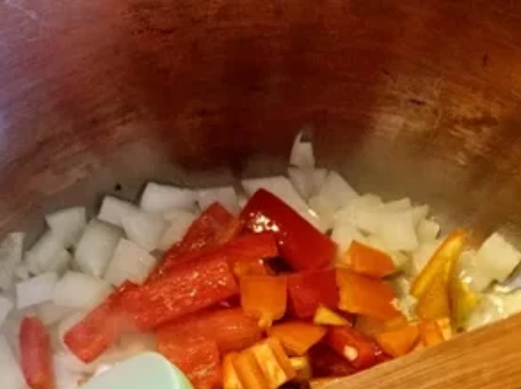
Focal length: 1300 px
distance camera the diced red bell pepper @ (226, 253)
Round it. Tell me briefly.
Around 14 in.
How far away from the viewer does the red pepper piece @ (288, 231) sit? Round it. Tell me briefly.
Estimated at 14 in.
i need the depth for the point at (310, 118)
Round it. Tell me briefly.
Maybe 14 in.
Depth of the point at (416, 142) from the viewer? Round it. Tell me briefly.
Its depth is about 14 in.
